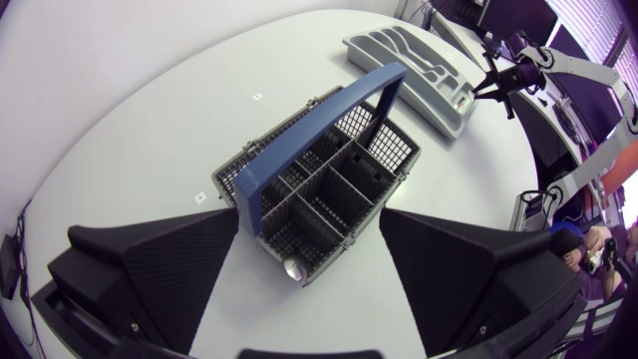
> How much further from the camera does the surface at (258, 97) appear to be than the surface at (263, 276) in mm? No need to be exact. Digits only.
162
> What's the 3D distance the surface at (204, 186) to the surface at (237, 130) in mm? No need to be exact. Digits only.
123
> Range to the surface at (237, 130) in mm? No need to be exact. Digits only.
402
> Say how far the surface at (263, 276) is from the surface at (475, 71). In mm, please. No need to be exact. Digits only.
951
